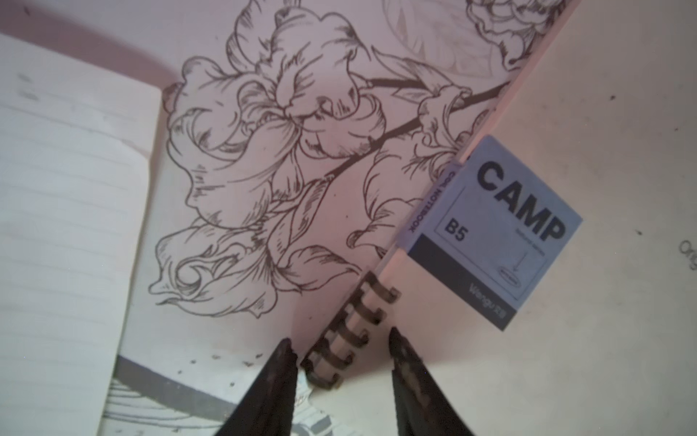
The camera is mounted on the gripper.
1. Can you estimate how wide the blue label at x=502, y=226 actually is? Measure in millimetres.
About 57 millimetres.
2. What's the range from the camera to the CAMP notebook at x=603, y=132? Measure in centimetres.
Approximately 10.3 centimetres.
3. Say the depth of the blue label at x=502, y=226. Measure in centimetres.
It's 10.1 centimetres away.
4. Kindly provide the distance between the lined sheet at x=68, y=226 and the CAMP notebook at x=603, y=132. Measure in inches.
roughly 8.4 inches
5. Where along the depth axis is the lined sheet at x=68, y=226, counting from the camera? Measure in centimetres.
That's 8.9 centimetres.
